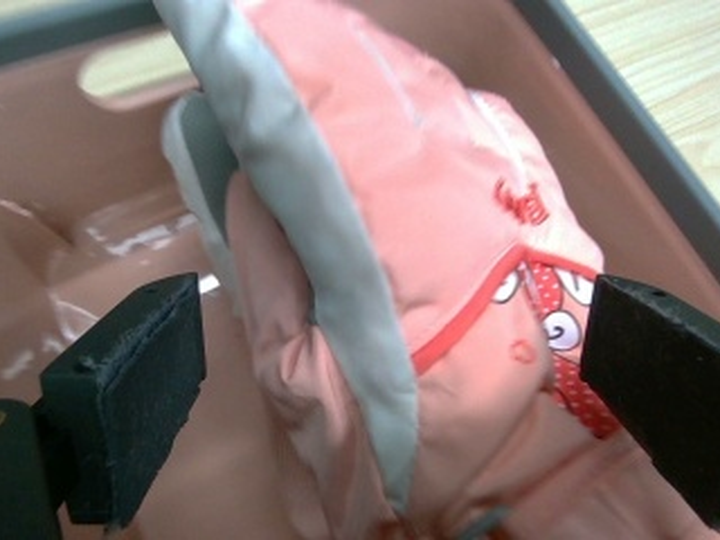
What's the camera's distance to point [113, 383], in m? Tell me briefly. About 0.063 m.
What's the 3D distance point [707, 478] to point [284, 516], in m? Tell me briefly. They're about 0.147 m apart.
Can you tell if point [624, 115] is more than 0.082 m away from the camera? Yes
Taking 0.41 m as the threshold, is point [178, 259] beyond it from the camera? No
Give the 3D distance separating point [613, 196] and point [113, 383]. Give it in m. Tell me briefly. Approximately 0.151 m.
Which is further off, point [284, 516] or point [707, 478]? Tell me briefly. That's point [284, 516].
